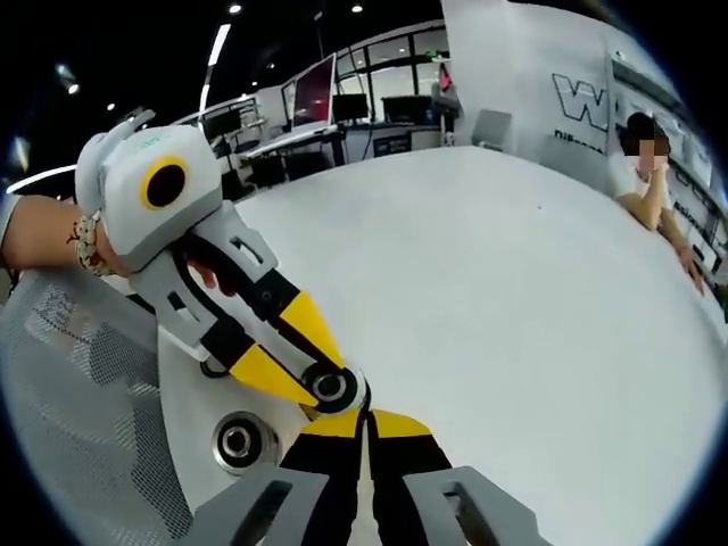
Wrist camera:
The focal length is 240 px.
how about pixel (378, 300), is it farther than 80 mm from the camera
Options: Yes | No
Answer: Yes
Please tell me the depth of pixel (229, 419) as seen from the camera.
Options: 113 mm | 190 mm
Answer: 113 mm
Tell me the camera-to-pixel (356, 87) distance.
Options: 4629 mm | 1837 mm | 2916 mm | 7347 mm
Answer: 2916 mm
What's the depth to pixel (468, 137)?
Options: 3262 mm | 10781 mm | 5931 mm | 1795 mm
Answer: 1795 mm
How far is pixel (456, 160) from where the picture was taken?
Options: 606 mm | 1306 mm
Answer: 606 mm
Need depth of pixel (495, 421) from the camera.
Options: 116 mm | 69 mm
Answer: 116 mm
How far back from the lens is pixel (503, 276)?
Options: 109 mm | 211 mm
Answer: 211 mm
